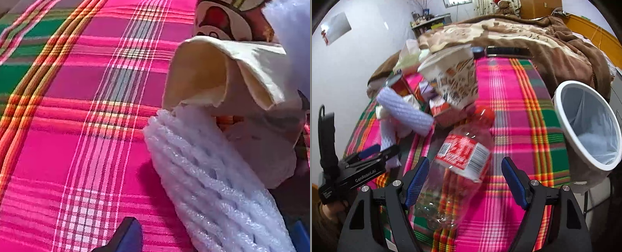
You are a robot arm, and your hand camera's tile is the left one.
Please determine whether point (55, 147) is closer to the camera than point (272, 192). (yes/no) No.
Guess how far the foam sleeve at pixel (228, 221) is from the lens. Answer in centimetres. 9.5 centimetres.
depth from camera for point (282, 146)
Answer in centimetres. 13.8 centimetres.
